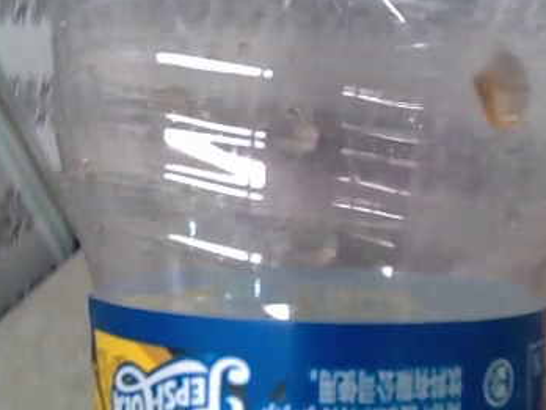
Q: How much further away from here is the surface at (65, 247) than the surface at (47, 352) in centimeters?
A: Something like 17.8 centimetres.
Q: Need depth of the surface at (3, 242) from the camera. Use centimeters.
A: About 82.5 centimetres from the camera.
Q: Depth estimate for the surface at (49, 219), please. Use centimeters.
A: Roughly 85.9 centimetres from the viewpoint.
